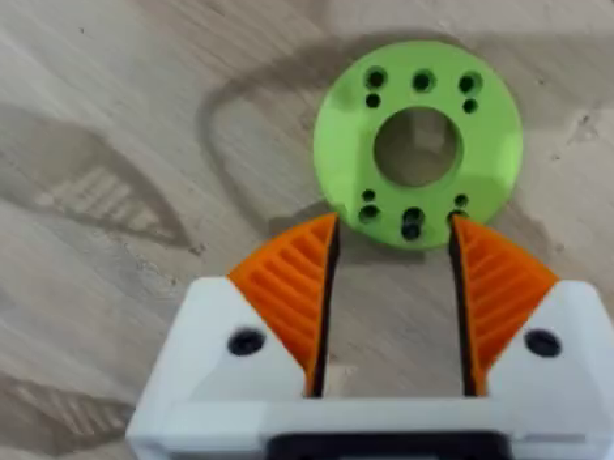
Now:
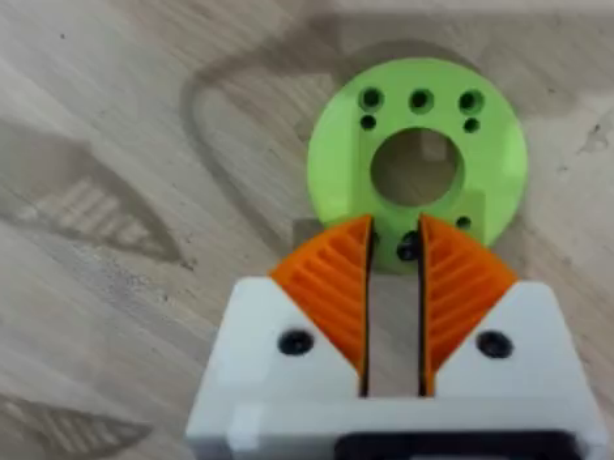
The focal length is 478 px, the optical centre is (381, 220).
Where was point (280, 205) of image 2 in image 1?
[285, 192]
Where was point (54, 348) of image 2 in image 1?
[65, 331]
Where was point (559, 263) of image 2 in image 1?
[552, 249]
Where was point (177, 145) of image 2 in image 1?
[187, 134]
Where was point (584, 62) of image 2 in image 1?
[573, 56]
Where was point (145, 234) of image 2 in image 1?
[155, 220]
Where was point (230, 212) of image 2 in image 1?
[237, 199]
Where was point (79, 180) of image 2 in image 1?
[93, 168]
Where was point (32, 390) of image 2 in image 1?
[42, 373]
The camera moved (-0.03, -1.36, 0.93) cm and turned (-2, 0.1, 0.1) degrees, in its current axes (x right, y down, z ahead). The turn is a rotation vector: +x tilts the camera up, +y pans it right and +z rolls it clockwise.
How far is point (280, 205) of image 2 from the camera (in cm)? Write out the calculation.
Same point in image 1: (285, 192)
Lens distortion: small
With the camera's turn undone = (285, 192) rotated by (2, -0.1, -0.1) degrees = (284, 175)
Shift in y = 175 - 205 = -30 px
Pixels from centre = 175 - 220 = -45 px
Depth = (focal length * move down - pixels from centre * move ahead) / shift = (478 * (-1.36) - (-45) * 0.93) / (-30) = (-650.08 - (-41.85)) / (-30) = -608.23 / (-30) = 20.3 cm
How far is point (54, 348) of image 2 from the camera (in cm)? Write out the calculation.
Same point in image 1: (65, 331)
Lens distortion: small
With the camera's turn undone = (65, 331) rotated by (2, -0.1, -0.1) degrees = (66, 314)
Shift in y = 314 - 348 = -34 px
Pixels from centre = 314 - 220 = 94 px
Depth = (focal length * move down - pixels from centre * move ahead) / shift = (478 * (-1.36) - 94 * 0.93) / (-34) = (-650.08 - 87.42) / (-34) = -737.5 / (-34) = 21.7 cm
